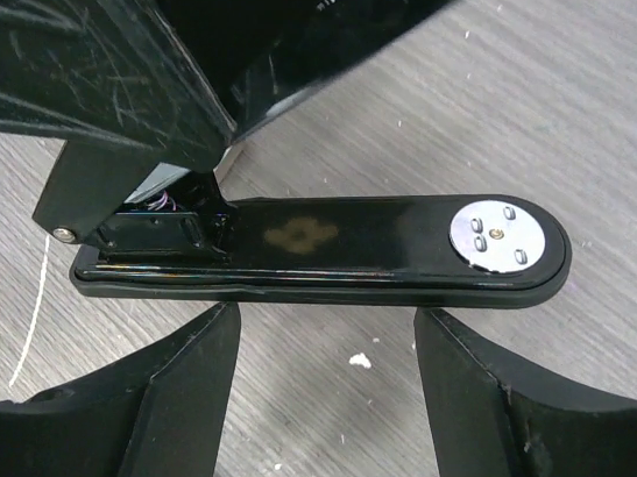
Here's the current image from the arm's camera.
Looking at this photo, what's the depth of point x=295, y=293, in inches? 5.5 in
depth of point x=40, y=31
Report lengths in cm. 7.9 cm
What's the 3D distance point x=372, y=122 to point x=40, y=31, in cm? 19.8 cm
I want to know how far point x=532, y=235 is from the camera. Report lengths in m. 0.134 m
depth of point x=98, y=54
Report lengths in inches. 3.2 in
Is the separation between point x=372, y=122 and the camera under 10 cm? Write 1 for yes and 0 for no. 0
